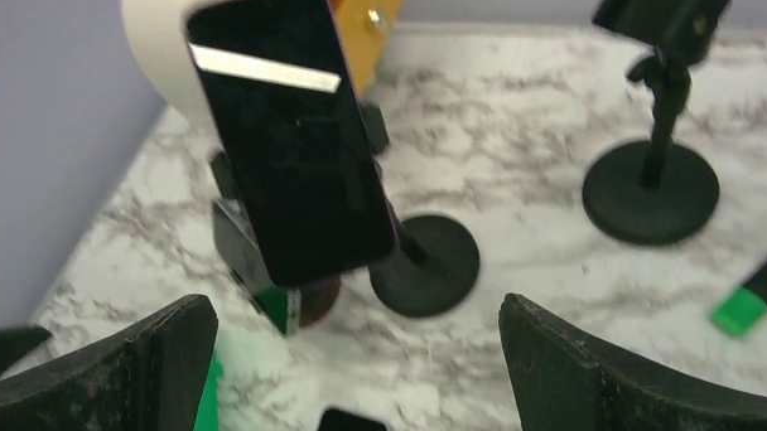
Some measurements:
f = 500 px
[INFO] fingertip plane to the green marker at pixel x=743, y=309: 0.12 meters
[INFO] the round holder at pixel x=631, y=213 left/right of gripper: right
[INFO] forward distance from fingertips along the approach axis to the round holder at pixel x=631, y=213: 0.22 meters
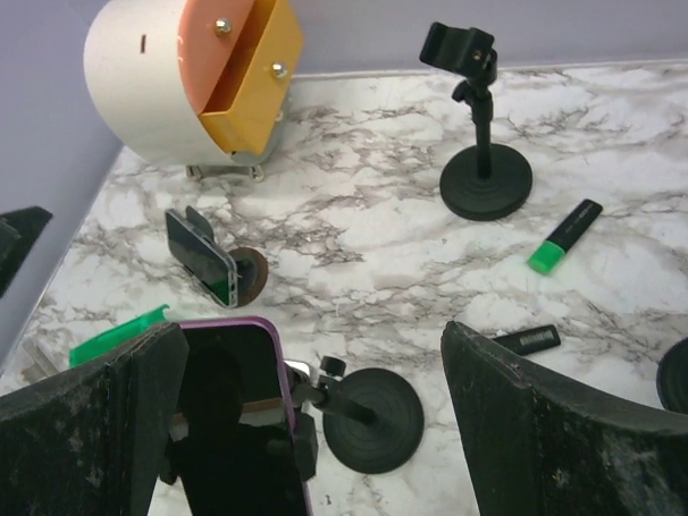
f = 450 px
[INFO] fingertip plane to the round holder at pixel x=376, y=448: 0.08 meters
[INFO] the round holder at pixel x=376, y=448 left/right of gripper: right
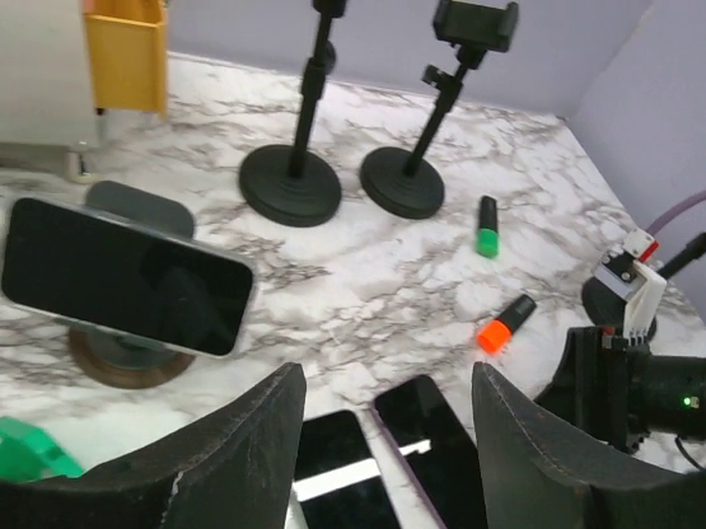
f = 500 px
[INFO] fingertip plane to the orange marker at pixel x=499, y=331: 0.24 meters
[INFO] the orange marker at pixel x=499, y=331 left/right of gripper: right
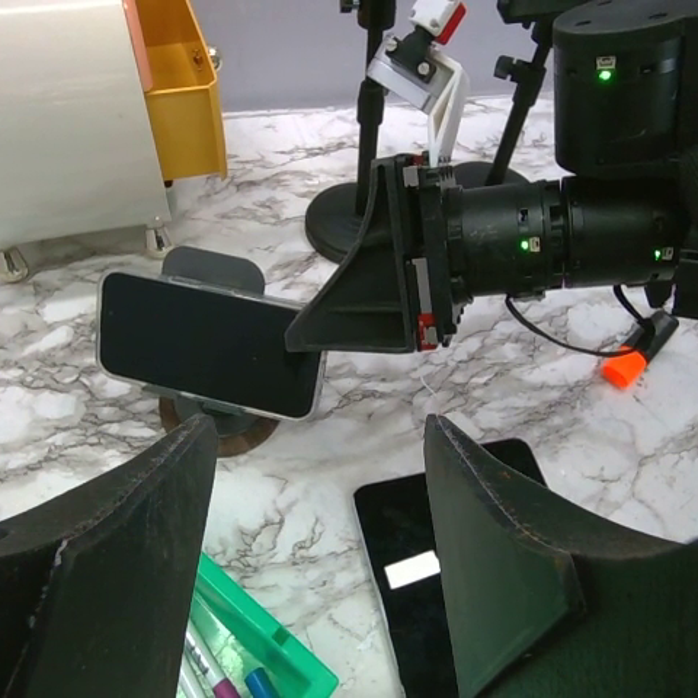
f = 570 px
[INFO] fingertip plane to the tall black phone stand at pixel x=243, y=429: 0.15 meters
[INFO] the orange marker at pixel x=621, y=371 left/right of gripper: right
